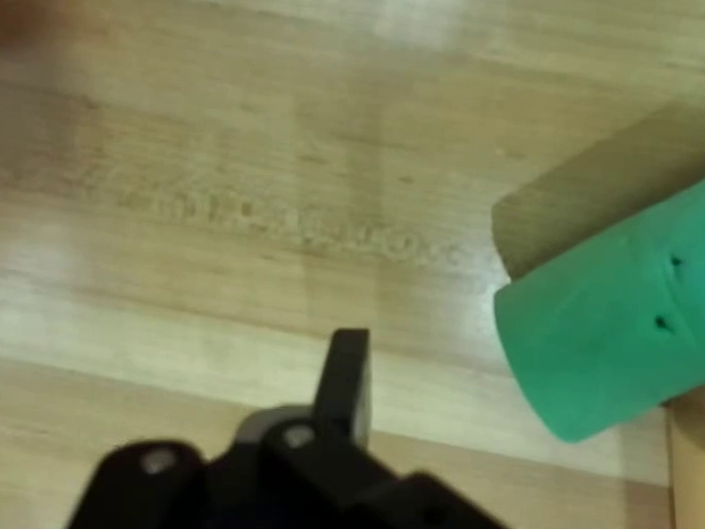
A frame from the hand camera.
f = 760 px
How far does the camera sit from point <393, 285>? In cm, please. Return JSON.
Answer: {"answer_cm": 18.7}
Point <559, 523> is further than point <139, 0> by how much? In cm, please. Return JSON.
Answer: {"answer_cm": 4.9}
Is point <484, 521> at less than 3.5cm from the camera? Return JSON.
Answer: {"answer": false}
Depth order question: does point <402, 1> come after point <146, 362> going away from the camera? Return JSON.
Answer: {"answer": false}
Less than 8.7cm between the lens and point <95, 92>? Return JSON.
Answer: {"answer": false}
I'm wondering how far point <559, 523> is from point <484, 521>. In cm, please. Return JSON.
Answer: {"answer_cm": 14.2}
